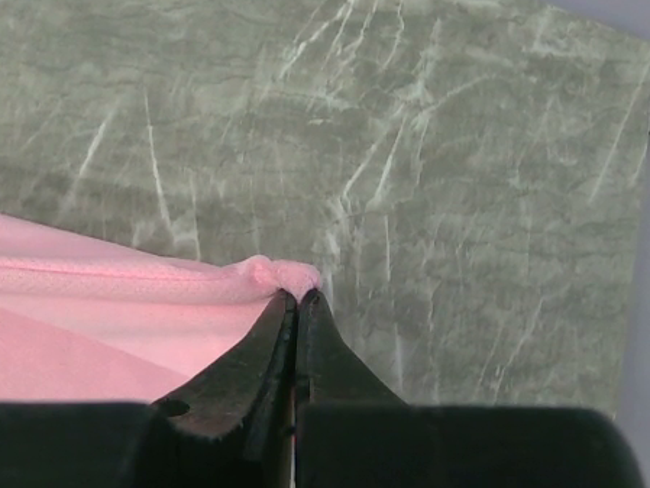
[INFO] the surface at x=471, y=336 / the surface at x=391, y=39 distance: 13.0 cm.
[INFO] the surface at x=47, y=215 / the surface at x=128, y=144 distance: 3.8 cm.
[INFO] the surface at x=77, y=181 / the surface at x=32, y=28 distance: 5.7 cm.
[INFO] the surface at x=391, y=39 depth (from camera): 24.0 cm.
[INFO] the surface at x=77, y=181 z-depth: 20.1 cm.
